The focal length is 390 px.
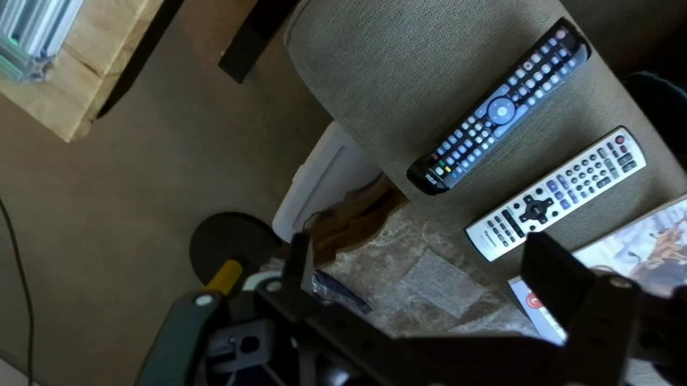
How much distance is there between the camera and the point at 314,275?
680mm

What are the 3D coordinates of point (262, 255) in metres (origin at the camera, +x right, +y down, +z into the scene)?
(-0.285, 0.207, 1.333)

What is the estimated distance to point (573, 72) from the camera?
1.266ft

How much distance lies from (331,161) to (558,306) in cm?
97.8

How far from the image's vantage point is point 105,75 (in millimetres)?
441

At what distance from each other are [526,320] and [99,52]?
0.704 metres

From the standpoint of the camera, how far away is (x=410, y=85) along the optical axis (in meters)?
0.420

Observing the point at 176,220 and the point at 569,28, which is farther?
the point at 176,220

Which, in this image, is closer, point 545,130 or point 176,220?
point 545,130

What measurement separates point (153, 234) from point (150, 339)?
0.498 meters

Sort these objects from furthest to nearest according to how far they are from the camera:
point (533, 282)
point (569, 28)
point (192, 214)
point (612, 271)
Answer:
point (192, 214), point (612, 271), point (569, 28), point (533, 282)

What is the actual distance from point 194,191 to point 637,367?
122.2cm

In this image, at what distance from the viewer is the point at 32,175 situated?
1390mm

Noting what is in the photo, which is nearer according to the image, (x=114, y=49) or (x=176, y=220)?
(x=114, y=49)

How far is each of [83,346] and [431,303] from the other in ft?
5.438

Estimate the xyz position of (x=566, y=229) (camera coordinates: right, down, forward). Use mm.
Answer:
(250, 39, 448)

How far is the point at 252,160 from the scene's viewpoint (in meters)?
1.243

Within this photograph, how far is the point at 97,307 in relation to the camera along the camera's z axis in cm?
157.7

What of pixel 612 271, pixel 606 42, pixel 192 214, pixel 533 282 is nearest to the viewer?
pixel 533 282

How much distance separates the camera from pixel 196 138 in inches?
49.01

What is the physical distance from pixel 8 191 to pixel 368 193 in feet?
4.648

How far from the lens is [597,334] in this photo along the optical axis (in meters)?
0.087

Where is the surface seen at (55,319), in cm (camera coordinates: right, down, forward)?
(-120.7, 51.6, 163.3)
